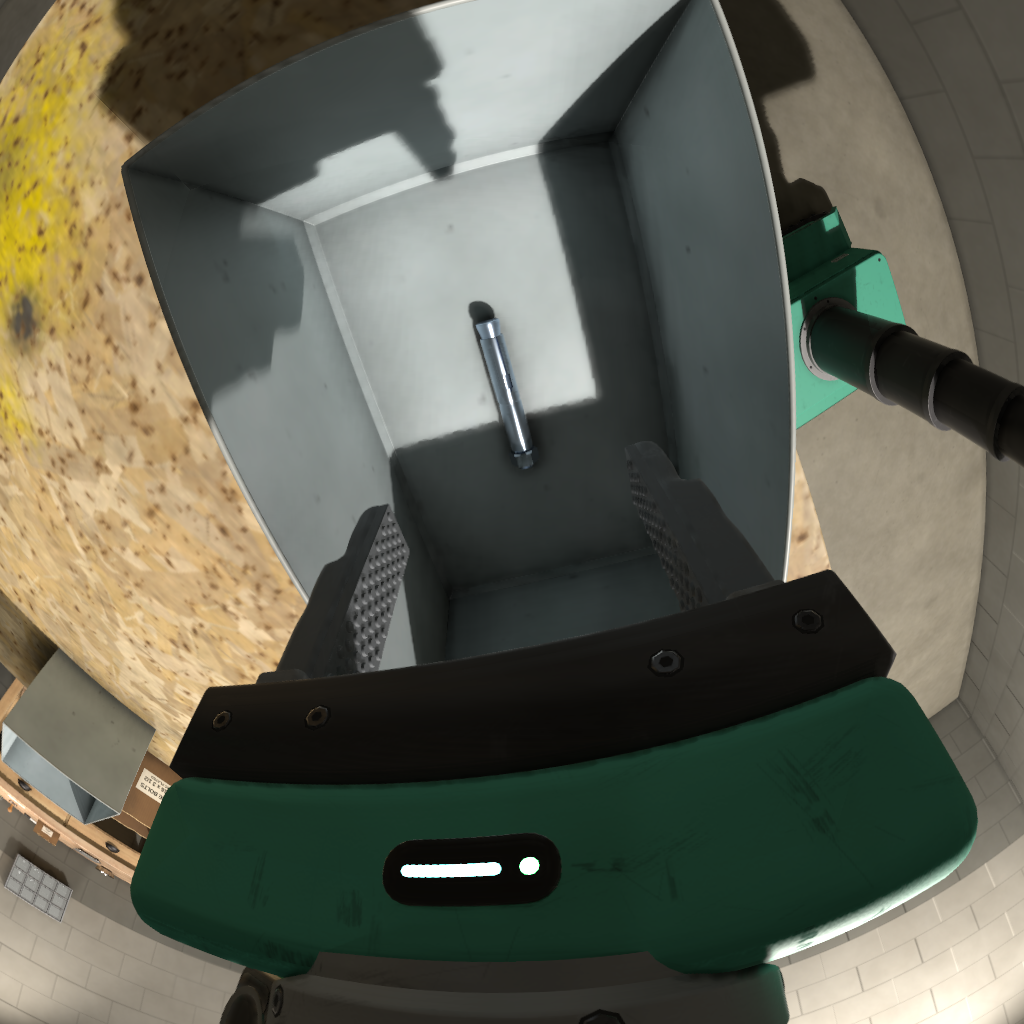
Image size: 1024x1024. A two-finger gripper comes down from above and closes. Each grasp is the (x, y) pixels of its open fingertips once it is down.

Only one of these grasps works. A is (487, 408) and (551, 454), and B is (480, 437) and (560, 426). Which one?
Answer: B

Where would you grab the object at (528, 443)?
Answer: [[478, 401], [539, 387]]

